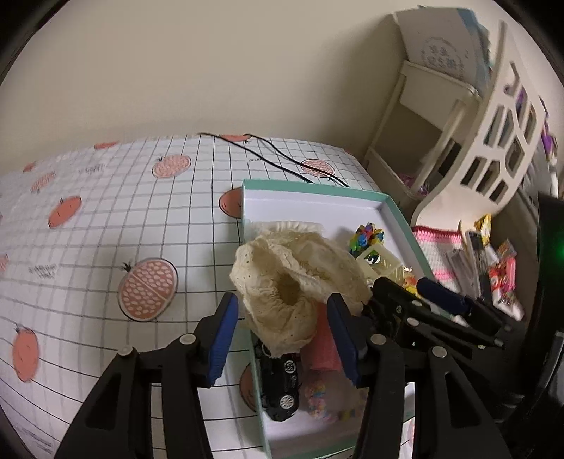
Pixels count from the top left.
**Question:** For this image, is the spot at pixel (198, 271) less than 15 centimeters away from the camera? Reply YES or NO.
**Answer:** NO

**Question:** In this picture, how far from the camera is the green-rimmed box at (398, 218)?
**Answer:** 29.3 centimeters

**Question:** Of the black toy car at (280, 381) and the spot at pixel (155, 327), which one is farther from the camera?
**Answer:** the spot at pixel (155, 327)

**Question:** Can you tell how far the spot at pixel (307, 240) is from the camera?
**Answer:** 15.0 centimeters

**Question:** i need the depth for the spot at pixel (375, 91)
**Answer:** 40.0 centimeters

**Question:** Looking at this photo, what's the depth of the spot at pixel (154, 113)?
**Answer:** 34.4 centimeters

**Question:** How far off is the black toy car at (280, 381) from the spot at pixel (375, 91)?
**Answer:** 58.9 centimeters

